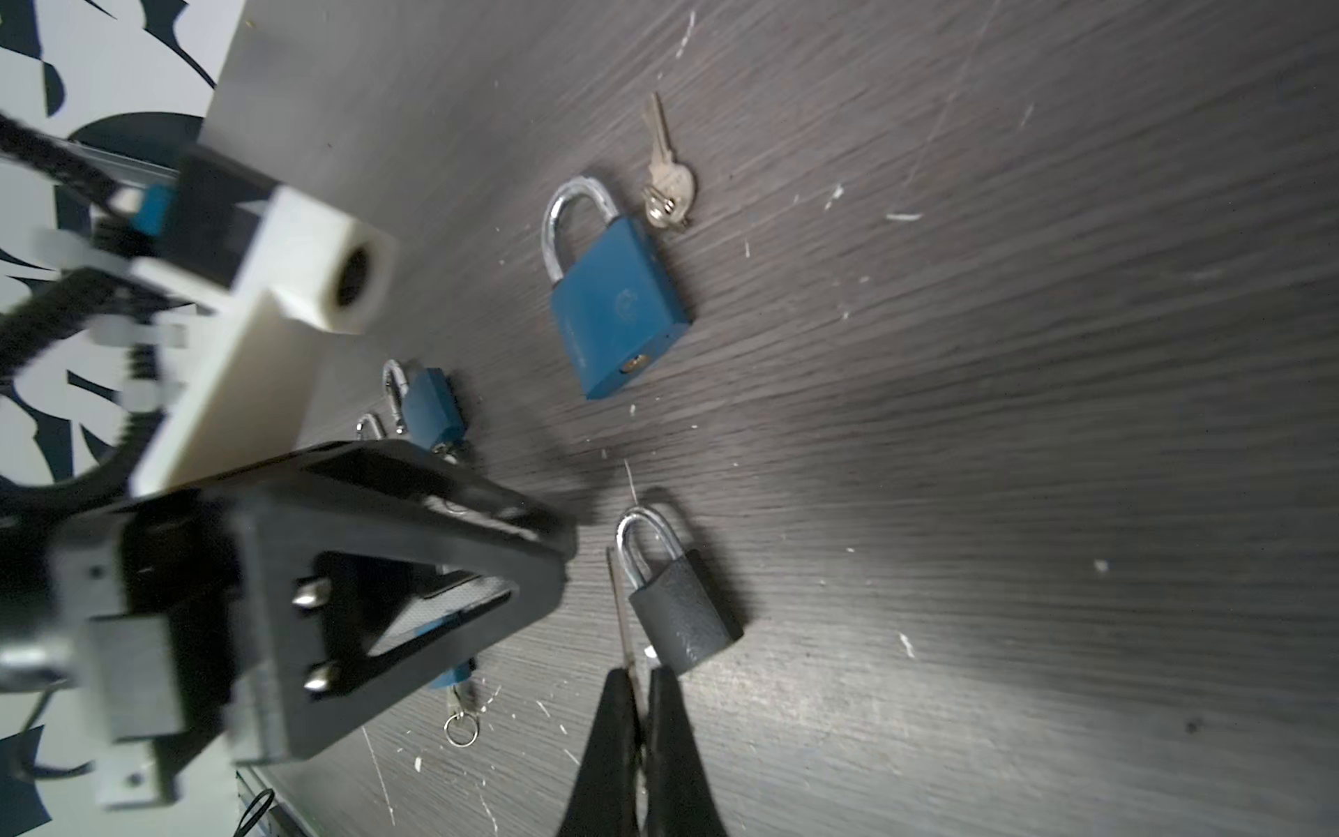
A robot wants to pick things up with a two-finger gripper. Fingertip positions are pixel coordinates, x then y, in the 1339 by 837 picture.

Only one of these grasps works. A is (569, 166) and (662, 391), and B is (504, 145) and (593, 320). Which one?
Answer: A

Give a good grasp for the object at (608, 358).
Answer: [[571, 176], [653, 384]]

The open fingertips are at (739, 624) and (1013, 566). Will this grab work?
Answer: No

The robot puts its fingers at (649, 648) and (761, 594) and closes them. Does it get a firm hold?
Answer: Yes

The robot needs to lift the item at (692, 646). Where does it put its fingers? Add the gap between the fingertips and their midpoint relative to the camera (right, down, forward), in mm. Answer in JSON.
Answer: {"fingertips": [[644, 642], [749, 567]], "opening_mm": 53, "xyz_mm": [17, 56, 153]}

